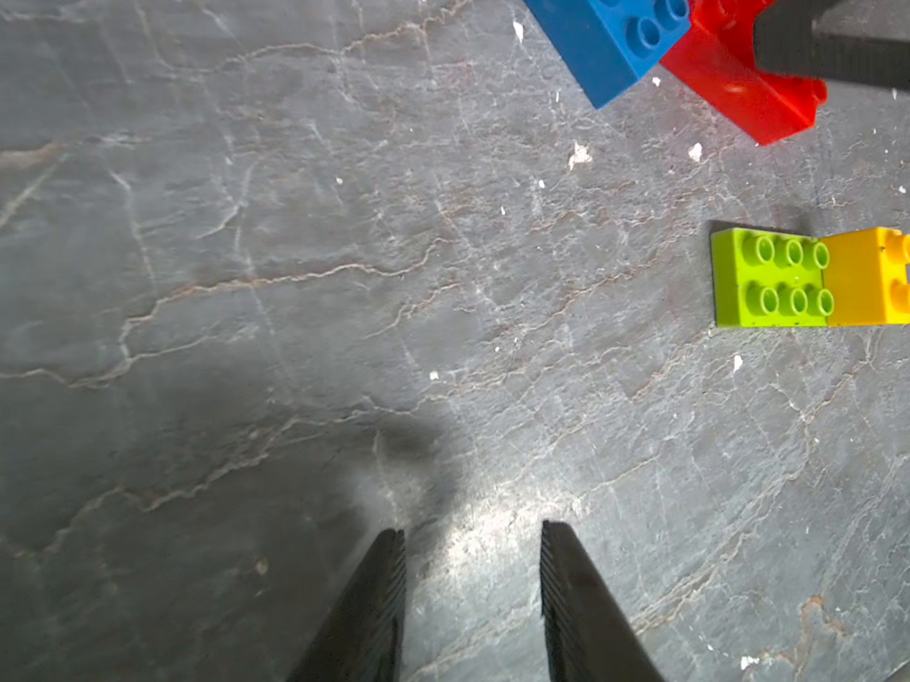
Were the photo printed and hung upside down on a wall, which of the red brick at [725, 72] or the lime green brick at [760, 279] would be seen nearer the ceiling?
The lime green brick.
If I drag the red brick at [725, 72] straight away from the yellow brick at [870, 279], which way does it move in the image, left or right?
Left.
